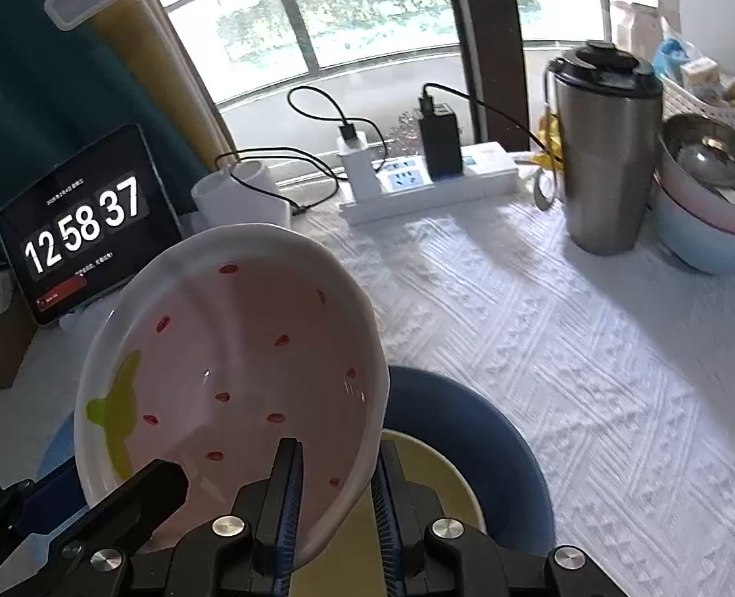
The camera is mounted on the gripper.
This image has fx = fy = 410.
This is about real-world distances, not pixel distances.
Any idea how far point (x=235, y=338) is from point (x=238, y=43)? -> approximately 1.958 meters
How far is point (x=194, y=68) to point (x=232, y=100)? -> approximately 1.650 meters
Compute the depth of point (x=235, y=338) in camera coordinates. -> approximately 0.159 meters
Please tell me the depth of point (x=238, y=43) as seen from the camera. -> approximately 1.575 meters
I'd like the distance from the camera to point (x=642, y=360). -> approximately 0.237 meters
